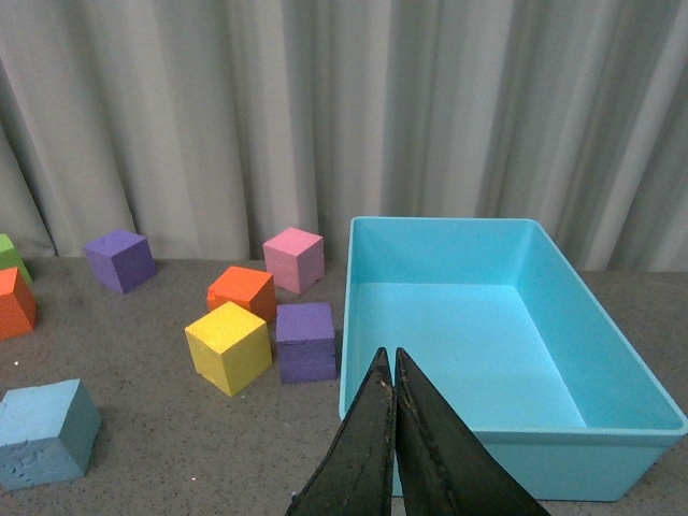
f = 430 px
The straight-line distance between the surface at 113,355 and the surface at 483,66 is 0.572 meters.
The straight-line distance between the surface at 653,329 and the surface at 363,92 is 0.477 meters.
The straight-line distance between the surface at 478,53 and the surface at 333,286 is 0.359 meters.
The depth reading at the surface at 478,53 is 0.537 meters.
